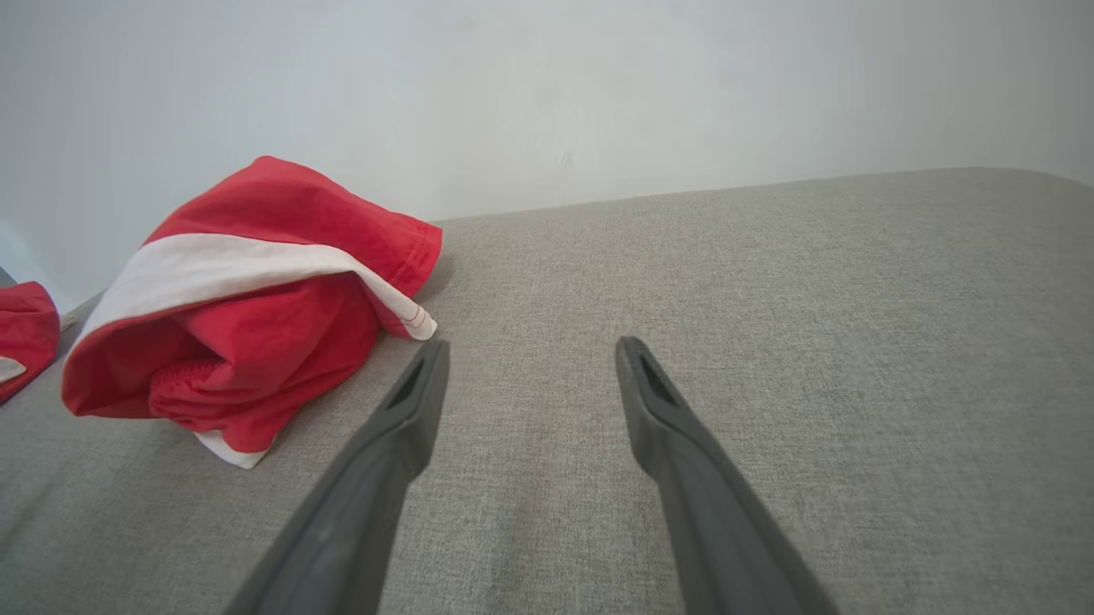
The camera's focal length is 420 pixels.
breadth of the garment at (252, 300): 0.109m
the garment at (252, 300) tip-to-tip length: 0.177m
